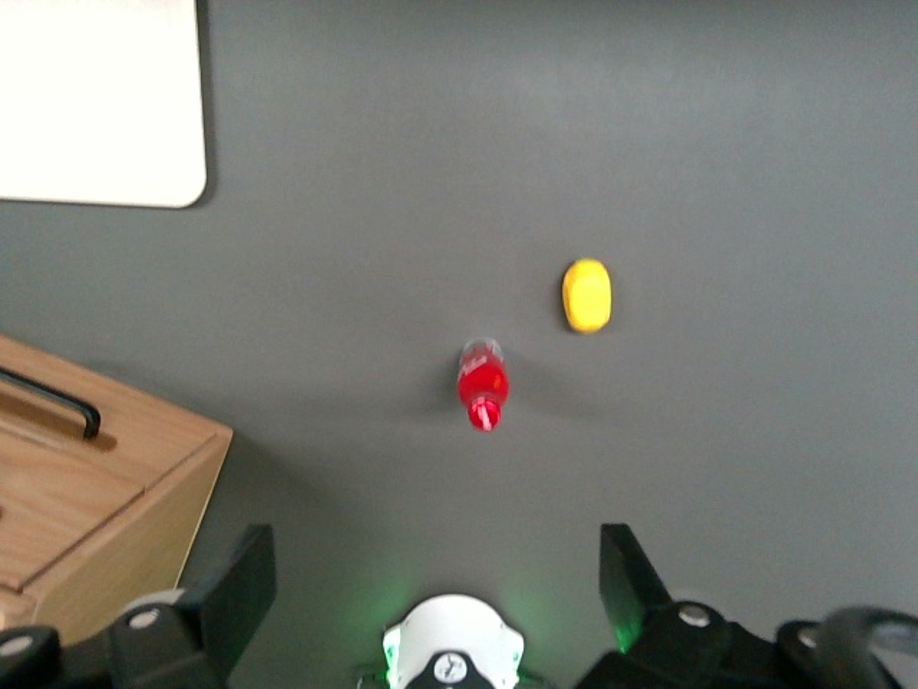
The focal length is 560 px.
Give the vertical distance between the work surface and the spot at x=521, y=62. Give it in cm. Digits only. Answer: 0.0
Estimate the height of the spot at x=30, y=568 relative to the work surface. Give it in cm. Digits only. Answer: 30.0
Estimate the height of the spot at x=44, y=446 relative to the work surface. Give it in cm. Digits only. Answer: 16.9
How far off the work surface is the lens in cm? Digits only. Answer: 63.7
